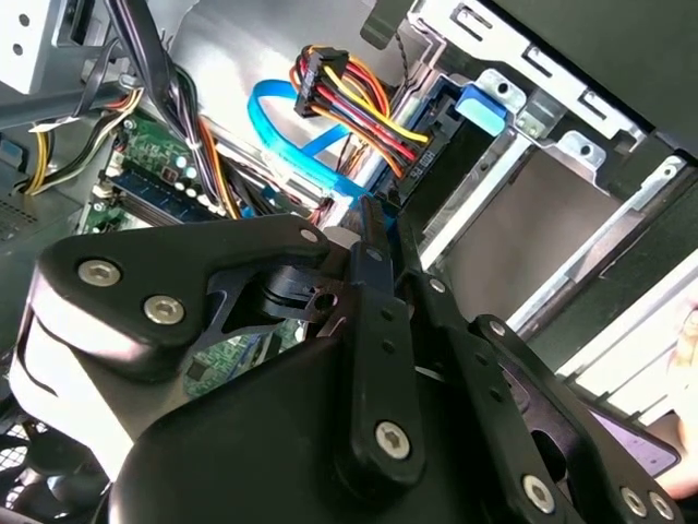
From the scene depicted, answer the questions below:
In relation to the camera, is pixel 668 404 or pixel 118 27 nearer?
pixel 118 27

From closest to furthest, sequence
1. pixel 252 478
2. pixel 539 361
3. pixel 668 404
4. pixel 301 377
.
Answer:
pixel 252 478, pixel 301 377, pixel 539 361, pixel 668 404

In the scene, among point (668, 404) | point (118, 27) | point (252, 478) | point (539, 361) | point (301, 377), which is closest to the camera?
point (252, 478)

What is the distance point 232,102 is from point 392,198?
193 millimetres

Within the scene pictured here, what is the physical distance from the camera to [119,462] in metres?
0.064

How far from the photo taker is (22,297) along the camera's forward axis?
329 mm

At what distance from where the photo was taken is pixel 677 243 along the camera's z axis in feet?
0.461

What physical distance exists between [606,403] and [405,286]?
367 mm

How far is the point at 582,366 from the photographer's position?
37.8cm

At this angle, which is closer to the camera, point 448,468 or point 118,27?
point 448,468

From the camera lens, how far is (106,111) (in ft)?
0.971

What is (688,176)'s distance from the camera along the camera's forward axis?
0.442ft

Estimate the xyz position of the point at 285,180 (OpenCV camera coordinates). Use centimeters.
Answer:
(-3.8, -4.7, 26.1)

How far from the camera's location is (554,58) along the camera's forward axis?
4.91 inches

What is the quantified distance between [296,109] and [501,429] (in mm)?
128

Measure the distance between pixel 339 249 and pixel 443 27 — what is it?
71 mm

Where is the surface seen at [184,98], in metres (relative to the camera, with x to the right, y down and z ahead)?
(-0.088, -0.086, 0.232)

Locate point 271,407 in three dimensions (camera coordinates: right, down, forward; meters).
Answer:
(-0.013, 0.024, 0.071)

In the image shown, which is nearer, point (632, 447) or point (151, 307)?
point (151, 307)

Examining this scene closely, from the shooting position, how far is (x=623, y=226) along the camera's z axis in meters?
0.146

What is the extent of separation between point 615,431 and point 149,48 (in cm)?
46.3

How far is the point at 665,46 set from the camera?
117 mm

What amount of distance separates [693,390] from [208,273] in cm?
42.5
